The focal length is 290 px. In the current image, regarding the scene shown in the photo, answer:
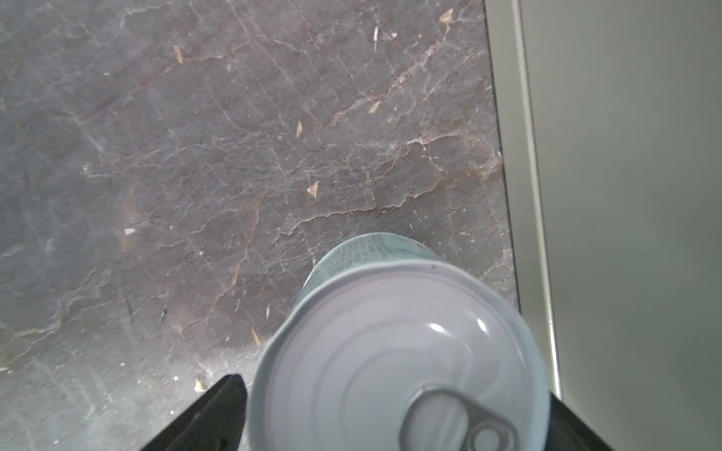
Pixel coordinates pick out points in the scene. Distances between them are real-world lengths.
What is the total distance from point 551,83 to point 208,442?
145 mm

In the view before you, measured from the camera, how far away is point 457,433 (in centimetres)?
6.2

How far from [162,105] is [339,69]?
72 mm

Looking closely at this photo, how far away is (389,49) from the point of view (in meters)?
0.12

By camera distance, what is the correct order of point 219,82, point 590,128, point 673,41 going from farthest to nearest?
point 219,82 → point 590,128 → point 673,41

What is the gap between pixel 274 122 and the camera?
12.5cm

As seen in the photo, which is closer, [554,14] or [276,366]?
[276,366]

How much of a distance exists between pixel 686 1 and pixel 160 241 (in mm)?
172

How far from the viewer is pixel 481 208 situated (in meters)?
0.13

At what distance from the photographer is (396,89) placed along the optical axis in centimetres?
12.5

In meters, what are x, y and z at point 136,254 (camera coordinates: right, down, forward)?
(-0.093, 0.011, 0.128)

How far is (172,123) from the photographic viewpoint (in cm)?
12.4

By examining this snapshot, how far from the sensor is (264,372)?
0.06 metres

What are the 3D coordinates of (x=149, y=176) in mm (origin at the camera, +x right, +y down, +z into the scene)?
(-86, -19, 125)

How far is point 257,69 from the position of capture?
12.3cm

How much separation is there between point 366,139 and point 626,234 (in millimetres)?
94

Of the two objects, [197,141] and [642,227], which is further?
[197,141]

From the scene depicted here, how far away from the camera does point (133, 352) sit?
0.13 m

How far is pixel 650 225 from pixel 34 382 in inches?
8.91

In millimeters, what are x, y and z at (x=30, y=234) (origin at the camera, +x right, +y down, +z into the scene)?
(-132, 3, 126)

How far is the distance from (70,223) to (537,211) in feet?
0.62

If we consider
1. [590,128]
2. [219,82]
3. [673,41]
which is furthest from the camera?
[219,82]

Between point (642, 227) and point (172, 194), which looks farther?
point (172, 194)
